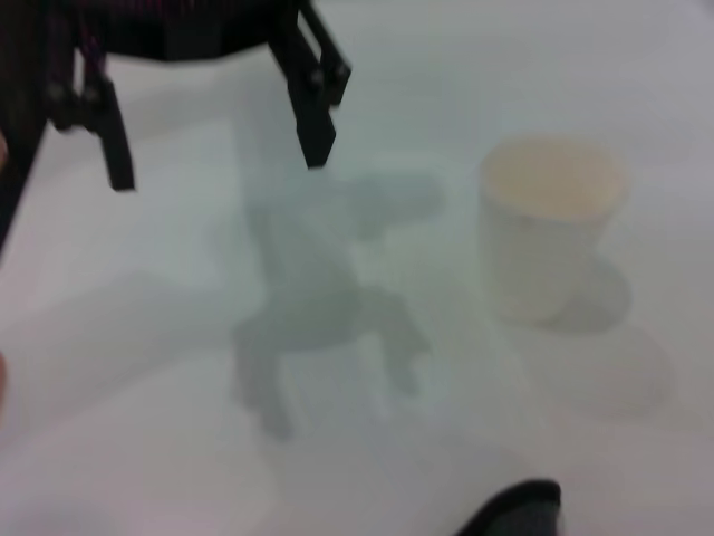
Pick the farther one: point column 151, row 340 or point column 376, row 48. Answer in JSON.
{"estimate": "point column 376, row 48"}
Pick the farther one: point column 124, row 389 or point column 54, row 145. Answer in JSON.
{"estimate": "point column 54, row 145"}
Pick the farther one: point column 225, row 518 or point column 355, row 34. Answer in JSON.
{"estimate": "point column 355, row 34"}
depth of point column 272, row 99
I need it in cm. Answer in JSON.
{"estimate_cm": 54.9}
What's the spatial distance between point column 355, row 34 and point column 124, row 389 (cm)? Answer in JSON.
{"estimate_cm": 41.1}
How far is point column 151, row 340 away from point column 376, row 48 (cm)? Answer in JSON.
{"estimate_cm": 35.9}
